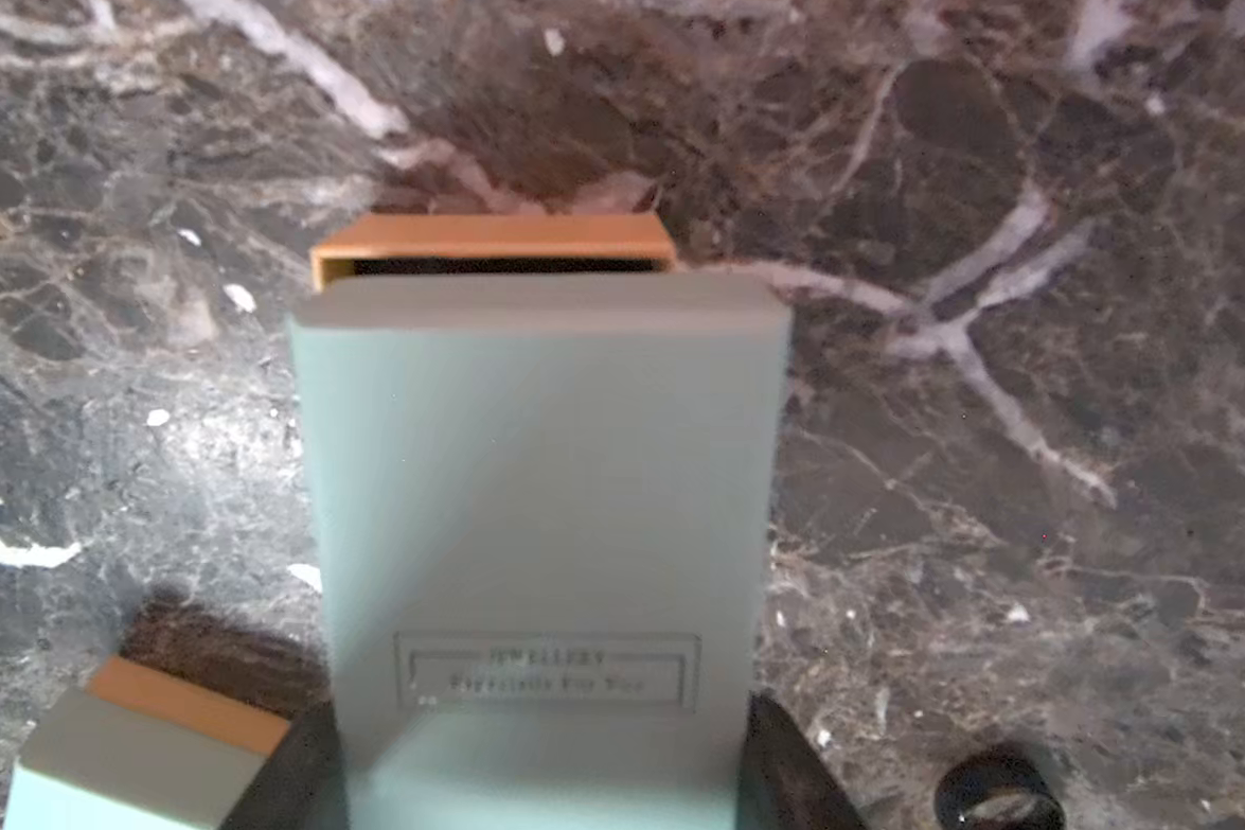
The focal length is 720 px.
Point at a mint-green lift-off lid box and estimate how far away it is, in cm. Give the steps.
Pixel: (536, 425)
Edges: (323, 598), (760, 604)
Apparent size = sqrt((760 - 323)**2 + (604 - 598)**2) = 437 px
True size ~ 4.9 cm
Depth = focal length * true size / apparent size = 720 * 4.9 / 437 = 8.1 cm
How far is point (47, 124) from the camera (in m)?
0.12
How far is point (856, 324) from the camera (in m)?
0.12
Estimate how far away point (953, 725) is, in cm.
14.8
